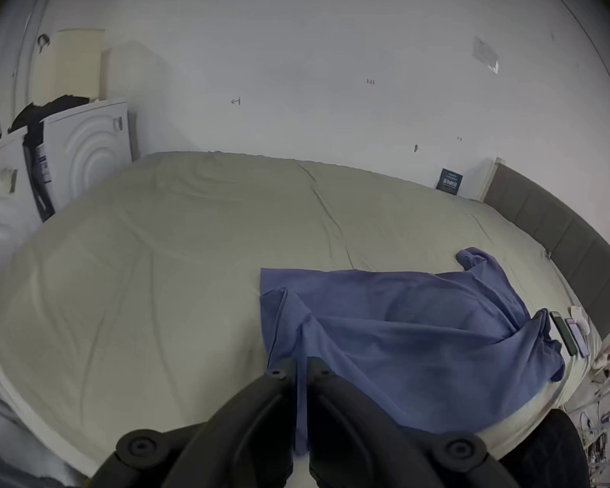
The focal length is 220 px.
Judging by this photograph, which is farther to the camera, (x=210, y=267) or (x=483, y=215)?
(x=483, y=215)

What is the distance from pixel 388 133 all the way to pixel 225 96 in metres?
0.861

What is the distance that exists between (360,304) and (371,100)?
106.7 cm

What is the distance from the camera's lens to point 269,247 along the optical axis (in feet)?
1.313

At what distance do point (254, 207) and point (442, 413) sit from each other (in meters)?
0.533

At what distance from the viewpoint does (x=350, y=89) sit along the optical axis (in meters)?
0.912

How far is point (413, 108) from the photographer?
940mm

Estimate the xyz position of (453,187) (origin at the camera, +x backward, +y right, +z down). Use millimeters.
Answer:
(-1181, 946, -384)

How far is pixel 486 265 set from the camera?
1.444 ft

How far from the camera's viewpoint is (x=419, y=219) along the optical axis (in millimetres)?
625

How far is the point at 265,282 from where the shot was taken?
1.057ft

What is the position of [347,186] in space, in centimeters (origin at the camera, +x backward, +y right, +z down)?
(-75.8, 15.1, -20.4)

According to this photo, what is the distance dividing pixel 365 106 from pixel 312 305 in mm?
1072

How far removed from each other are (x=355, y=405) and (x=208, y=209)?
0.508m

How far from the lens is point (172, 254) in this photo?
0.343 metres

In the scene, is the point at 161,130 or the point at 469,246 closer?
the point at 469,246

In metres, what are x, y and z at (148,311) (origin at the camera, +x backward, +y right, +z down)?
(-0.245, -0.219, 0.089)

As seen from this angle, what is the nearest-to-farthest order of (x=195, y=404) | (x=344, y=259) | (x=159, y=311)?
1. (x=195, y=404)
2. (x=159, y=311)
3. (x=344, y=259)

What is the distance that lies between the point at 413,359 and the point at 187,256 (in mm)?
381

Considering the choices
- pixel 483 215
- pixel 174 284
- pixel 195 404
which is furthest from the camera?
pixel 483 215

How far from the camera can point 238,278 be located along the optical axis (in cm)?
32.4

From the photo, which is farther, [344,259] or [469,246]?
[469,246]

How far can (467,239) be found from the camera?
0.583m
